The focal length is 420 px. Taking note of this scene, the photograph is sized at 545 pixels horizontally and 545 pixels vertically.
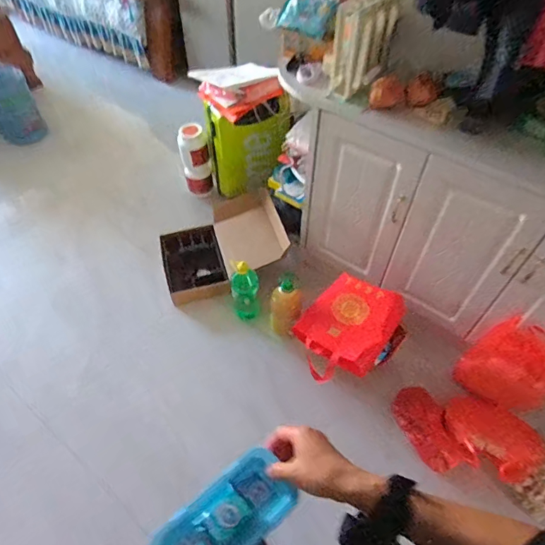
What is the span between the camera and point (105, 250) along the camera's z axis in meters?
1.893

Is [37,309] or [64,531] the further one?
[37,309]

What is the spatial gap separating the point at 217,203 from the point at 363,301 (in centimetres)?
87.0

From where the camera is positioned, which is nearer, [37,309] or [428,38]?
[428,38]

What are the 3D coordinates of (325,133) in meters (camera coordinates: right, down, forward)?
(0.166, -0.440, 1.376)

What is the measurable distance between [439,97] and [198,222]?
3.559 ft

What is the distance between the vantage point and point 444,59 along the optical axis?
4.047ft

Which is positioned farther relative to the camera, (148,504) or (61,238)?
(61,238)

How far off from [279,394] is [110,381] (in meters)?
0.673

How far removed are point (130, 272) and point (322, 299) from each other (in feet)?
2.802

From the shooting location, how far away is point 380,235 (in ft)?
4.927

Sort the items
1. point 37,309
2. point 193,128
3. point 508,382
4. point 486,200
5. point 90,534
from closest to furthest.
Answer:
point 486,200, point 90,534, point 508,382, point 37,309, point 193,128

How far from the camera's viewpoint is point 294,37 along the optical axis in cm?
140.2

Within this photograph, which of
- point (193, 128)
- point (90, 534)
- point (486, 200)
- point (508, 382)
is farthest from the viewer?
point (193, 128)

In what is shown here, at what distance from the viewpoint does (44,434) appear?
1.463 meters

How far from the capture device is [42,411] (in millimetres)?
1507

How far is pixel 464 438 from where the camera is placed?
123.5cm

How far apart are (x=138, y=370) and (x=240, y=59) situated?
1854mm

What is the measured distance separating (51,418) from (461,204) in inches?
61.91

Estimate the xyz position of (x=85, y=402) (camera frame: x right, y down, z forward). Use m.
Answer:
(-0.727, 0.506, 1.556)

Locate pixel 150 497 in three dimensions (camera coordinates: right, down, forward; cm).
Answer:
(-43.1, 79.3, 141.6)

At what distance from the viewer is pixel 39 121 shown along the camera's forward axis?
2.364 metres

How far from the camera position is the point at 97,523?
4.362 ft
